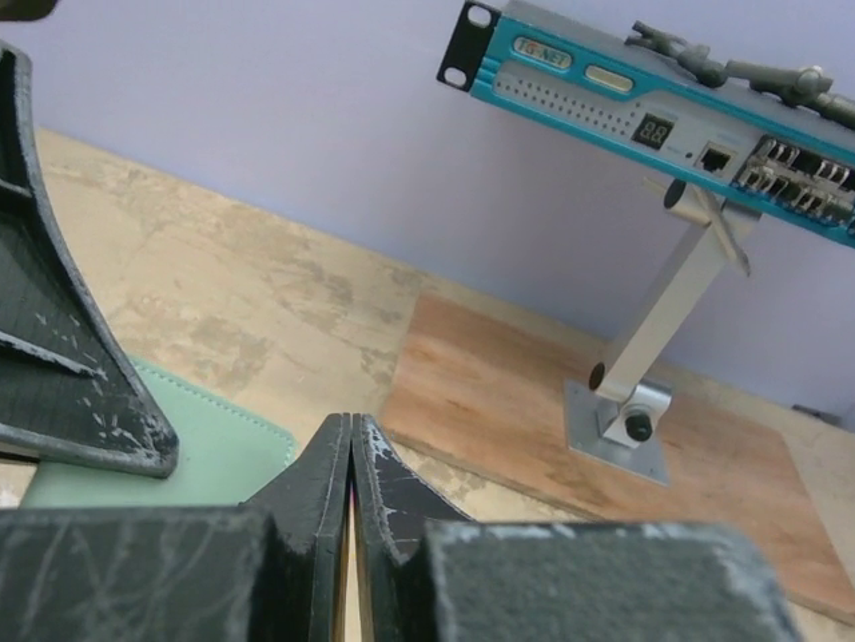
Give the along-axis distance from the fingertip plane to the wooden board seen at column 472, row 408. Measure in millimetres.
229
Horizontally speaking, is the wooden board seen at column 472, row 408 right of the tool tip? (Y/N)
Y
